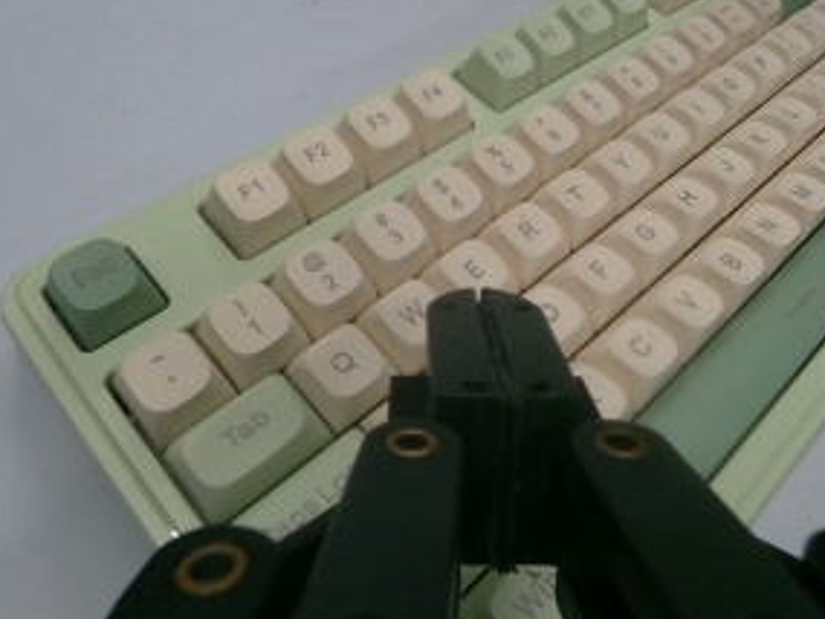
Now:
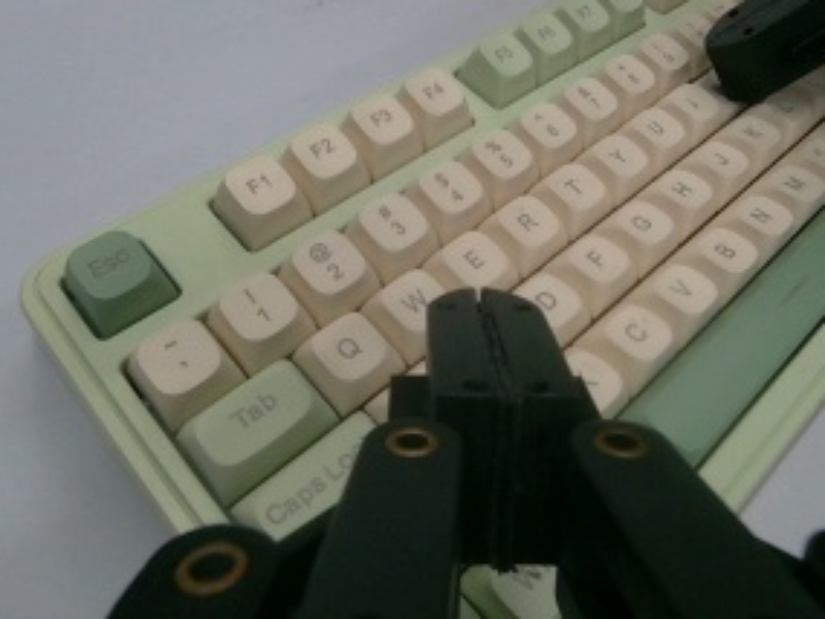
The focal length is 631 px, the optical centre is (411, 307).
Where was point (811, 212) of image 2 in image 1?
[818, 221]
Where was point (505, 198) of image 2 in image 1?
[505, 205]
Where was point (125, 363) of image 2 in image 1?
[110, 377]
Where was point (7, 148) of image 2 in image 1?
out of view
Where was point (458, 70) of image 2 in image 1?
[458, 72]
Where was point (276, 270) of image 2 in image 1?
[268, 280]
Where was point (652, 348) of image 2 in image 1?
[657, 363]
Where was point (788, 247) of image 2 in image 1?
[794, 258]
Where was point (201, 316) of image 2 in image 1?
[189, 328]
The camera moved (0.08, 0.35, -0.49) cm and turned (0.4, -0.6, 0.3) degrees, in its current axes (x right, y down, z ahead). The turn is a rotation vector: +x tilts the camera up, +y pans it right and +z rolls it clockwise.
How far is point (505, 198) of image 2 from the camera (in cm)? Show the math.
In image 1: (505, 205)
Lens distortion: small
Without the rotation = (505, 205) rotated by (-0.4, 0.6, -0.3) degrees = (511, 209)
Disparity in y = 209 - 198 = 11 px
Pixels from centre = 209 - 307 = -98 px
Depth = (focal length × move down - pixels from centre × move ahead) / disparity = (631 × 0.35 - (-98) × (-0.49)) / 11 = (220.85 - 48.02) / 11 = 172.83 / 11 = 15.7 cm
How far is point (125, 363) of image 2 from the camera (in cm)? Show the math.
In image 1: (110, 377)
Lens distortion: small
Without the rotation = (110, 377) rotated by (-0.4, 0.6, -0.3) degrees = (118, 383)
Disparity in y = 383 - 363 = 20 px
Pixels from centre = 383 - 307 = 76 px
Depth = (focal length × move down - pixels from centre × move ahead) / disparity = (631 × 0.35 - 76 × (-0.49)) / 20 = (220.85 - (-37.24)) / 20 = 258.09 / 20 = 12.9 cm
